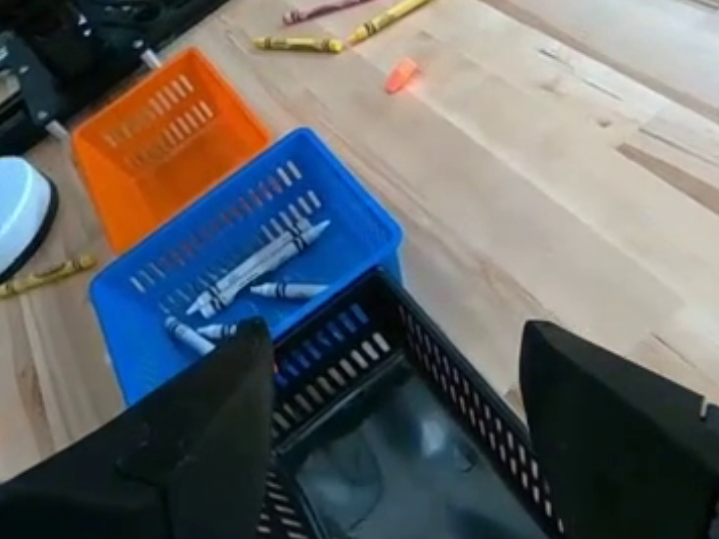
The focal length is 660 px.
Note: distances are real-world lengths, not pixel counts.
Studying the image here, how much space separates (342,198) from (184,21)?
347 mm

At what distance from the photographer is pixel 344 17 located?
51.9 centimetres

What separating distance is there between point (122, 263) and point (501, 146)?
229 mm

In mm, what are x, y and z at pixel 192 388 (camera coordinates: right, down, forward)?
(-20, 14, 77)

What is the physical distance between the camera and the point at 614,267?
319 mm

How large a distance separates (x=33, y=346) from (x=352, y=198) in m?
0.257

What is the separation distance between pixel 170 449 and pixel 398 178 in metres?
0.350

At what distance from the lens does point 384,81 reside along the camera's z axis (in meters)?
0.458

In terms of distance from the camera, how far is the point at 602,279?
318mm

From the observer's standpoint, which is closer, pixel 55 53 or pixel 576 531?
pixel 576 531

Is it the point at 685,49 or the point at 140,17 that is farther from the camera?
the point at 140,17

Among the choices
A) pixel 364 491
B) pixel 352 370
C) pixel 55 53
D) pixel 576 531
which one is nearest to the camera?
pixel 576 531

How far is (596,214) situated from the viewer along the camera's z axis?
33.9cm

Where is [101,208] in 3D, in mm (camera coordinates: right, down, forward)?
(-161, -38, 403)

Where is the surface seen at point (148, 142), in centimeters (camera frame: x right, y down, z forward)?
(-16.0, -9.7, 48.9)

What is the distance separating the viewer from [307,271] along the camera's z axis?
38.6 centimetres

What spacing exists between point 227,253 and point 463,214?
0.141 meters

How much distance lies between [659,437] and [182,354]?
346 mm

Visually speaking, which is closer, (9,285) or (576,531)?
(576,531)

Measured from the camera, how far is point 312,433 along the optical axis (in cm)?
32.9

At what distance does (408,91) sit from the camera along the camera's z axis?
44.1 centimetres

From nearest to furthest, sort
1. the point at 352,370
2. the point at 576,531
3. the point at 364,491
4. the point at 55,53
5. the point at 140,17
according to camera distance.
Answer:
1. the point at 576,531
2. the point at 364,491
3. the point at 352,370
4. the point at 55,53
5. the point at 140,17

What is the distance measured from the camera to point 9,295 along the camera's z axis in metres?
0.482
